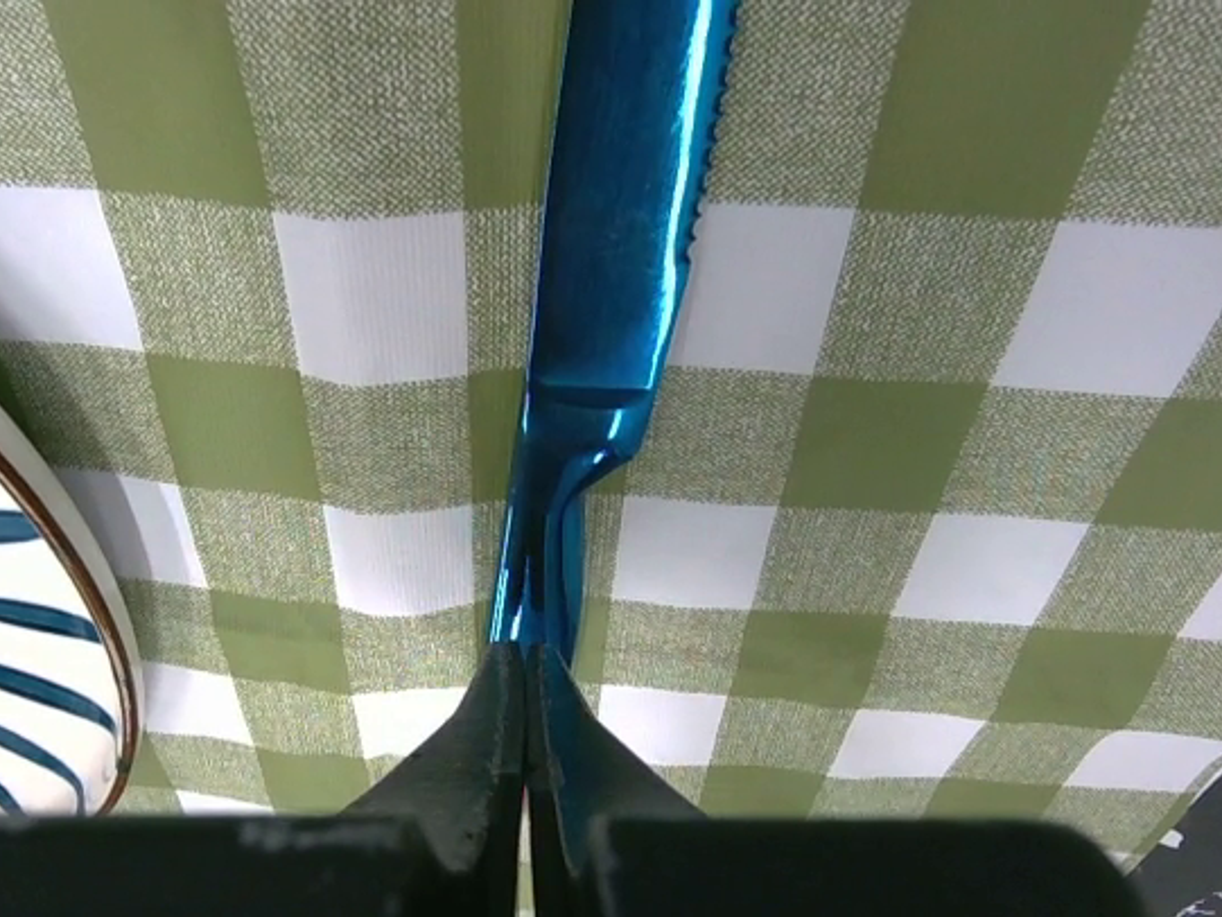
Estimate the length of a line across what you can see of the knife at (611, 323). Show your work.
Actual size ≈ 1.9 cm
Edges: (534, 311), (672, 334)
Apparent size = √((672 - 534)² + (334 - 311)²) = 140 px
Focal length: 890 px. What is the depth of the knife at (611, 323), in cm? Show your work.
Distance from the camera = focal length × actual size / apparent size = 890 × 1.9 / 140 = 12.1 cm
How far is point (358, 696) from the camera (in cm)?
17.9
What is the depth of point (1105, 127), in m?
0.10
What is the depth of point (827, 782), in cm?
19.2
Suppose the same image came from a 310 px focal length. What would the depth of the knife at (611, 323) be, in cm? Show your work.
Distance from the camera = focal length × actual size / apparent size = 310 × 1.9 / 140 = 4.2 cm
